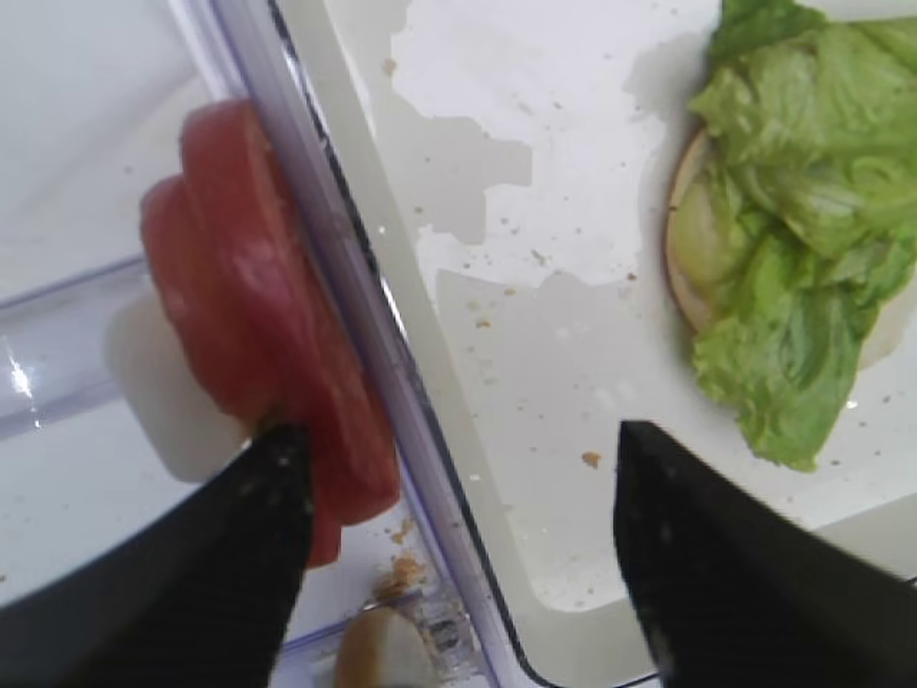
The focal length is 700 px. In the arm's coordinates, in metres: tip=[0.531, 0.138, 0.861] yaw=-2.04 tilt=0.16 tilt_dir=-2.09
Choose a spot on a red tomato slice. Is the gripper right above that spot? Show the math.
Red tomato slice: pixel (239, 201)
Where the gripper would land: (415, 306)
Gap right in the image ≈ -0.036 m
Gap up in the image ≈ 0.044 m
Image right, in the arm's axes = (cos(yaw), sin(yaw)) = (cos(-2.04), sin(-2.04)) = (-0.452, -0.892)
Image up, in the arm's axes = (-sin(yaw), cos(yaw)) = (0.892, -0.452)
Move = gap right × image right + gap up × image up = -0.036 × (-0.452, -0.892) + 0.044 × (0.892, -0.452) = (0.056, 0.012) m
New position = tip + move = (0.531, 0.138) + (0.056, 0.012) = (0.587, 0.150) m
Distance to move = √(0.056² + 0.012²) = 0.057 m
Lined up (within 0.02 m)? 0.057 ≥ 0.02, so no
